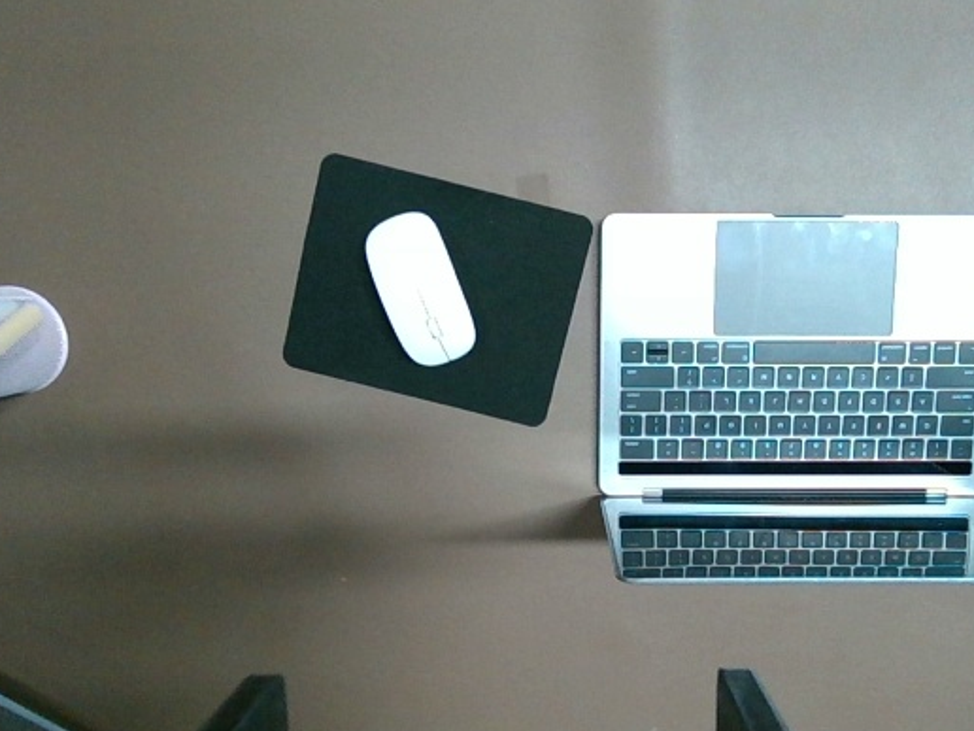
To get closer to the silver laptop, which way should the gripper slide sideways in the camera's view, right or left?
right

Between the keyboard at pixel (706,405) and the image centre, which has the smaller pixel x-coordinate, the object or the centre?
the centre

